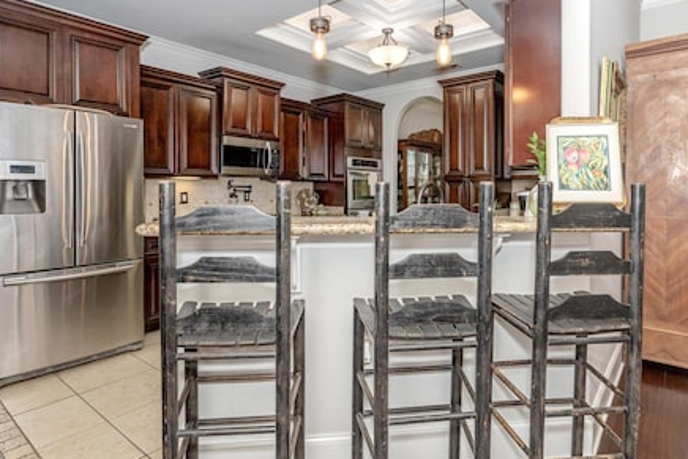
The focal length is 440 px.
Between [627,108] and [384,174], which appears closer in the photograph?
[627,108]

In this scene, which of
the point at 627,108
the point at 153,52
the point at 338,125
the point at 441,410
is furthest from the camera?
the point at 338,125

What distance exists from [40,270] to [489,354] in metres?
2.99

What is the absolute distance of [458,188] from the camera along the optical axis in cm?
513

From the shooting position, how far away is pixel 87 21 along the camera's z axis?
3311 millimetres

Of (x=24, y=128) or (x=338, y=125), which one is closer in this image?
(x=24, y=128)

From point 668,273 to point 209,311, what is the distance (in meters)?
3.02

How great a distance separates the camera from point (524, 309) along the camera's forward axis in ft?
5.42

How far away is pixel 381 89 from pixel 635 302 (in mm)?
5369

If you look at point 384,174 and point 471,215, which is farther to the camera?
point 384,174

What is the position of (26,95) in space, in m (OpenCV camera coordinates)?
(-2.26, -0.97, 3.15)

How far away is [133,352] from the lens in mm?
3642

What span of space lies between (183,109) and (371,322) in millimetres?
3497

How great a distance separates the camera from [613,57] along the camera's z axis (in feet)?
8.38

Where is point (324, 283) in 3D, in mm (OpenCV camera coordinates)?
(-80, 226, 1918)

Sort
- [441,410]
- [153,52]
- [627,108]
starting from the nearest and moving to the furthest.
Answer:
[441,410], [627,108], [153,52]

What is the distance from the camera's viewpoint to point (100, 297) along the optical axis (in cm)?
338

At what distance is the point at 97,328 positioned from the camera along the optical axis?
11.1 feet

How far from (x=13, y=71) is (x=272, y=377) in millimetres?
2929

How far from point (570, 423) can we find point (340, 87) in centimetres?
535

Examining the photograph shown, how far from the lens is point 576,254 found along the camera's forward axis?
4.77 feet

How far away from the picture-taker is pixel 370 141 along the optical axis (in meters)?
6.12

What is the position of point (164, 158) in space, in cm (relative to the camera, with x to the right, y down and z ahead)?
(-169, -69, 419)
